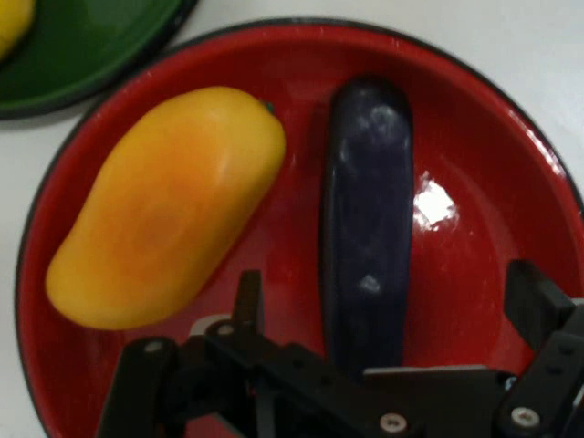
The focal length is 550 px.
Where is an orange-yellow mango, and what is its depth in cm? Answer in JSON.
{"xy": [169, 205], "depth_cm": 20.9}
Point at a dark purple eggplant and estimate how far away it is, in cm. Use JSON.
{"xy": [367, 228], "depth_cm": 21.9}
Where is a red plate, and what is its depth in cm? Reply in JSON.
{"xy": [493, 119], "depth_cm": 22.4}
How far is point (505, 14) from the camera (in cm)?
24.9
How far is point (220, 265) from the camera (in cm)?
26.3
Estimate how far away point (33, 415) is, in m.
0.259
